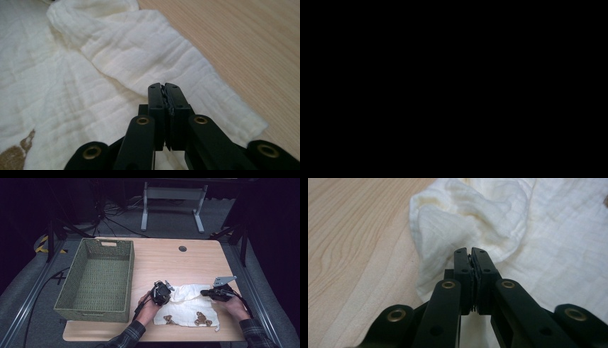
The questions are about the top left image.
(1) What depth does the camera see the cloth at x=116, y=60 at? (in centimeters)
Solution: 13.7 centimetres
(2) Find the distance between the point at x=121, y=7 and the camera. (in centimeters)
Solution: 17.2 centimetres
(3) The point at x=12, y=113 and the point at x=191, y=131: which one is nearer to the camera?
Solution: the point at x=191, y=131
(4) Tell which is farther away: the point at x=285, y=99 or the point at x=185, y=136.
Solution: the point at x=285, y=99
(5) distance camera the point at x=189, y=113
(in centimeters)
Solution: 7.2 centimetres
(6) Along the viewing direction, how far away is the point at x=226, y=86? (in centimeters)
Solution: 13.4 centimetres
